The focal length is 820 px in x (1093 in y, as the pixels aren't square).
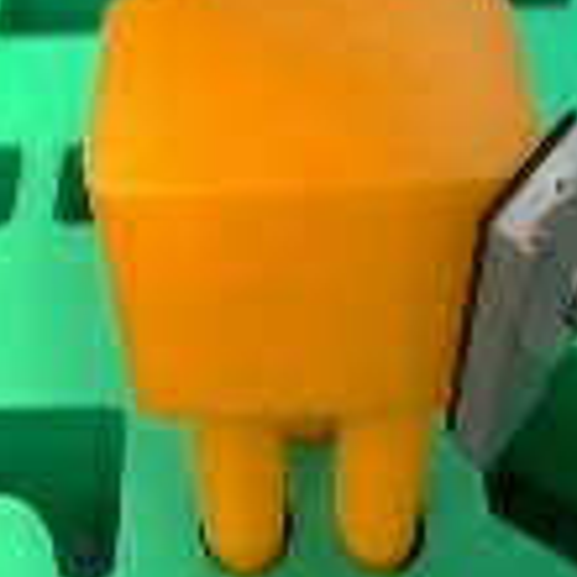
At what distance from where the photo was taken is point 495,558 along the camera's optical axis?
0.610 ft

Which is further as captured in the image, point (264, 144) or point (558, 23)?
point (558, 23)

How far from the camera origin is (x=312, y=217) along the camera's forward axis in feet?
0.401

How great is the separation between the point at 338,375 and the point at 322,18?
4.4cm

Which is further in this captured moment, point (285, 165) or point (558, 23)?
point (558, 23)

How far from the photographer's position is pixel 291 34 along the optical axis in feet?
0.449

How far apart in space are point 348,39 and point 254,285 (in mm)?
34

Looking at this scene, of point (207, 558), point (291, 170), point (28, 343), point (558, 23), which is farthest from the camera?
point (558, 23)

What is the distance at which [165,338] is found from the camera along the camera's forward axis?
137 millimetres

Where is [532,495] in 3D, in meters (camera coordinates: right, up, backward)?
(0.076, -0.048, -0.250)

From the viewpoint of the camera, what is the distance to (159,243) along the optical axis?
0.125 m

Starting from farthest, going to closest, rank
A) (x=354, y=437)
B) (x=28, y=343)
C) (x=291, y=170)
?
(x=28, y=343) → (x=354, y=437) → (x=291, y=170)

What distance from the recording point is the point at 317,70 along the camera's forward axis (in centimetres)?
13.2

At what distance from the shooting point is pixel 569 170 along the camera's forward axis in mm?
112

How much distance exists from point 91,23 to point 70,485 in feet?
0.501

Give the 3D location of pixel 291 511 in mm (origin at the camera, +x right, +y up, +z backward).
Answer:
(1, -40, -193)

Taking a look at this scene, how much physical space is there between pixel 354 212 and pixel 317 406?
0.033 m

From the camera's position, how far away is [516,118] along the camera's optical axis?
0.412 feet

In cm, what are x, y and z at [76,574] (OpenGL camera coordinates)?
(-6.2, -6.3, -23.4)

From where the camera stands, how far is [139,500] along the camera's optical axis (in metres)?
0.194

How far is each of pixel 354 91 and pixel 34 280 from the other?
13.1 cm
